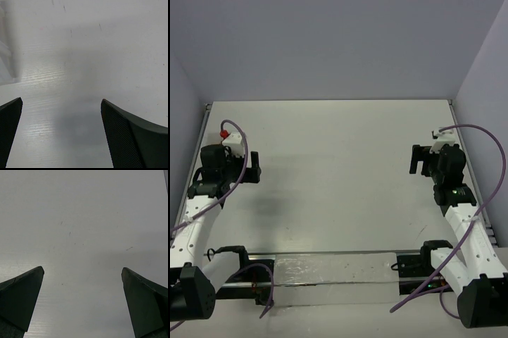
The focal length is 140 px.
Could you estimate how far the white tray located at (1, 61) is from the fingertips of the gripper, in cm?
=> 14.5cm
